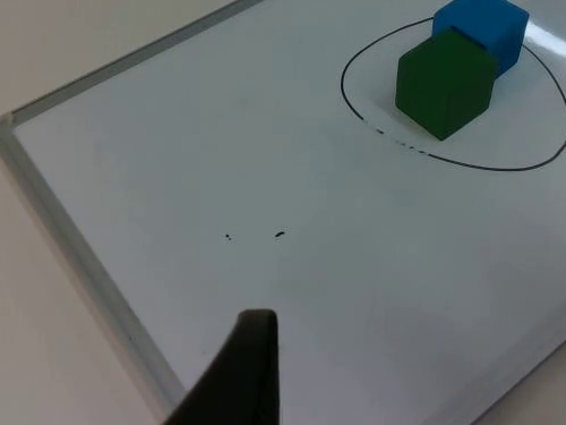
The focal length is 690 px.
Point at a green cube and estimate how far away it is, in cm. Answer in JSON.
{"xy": [445, 76], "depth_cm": 47.2}
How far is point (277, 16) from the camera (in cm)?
61.2
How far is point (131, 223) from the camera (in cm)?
47.6
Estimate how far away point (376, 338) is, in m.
0.41
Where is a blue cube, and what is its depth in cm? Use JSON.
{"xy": [480, 16], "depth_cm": 50.6}
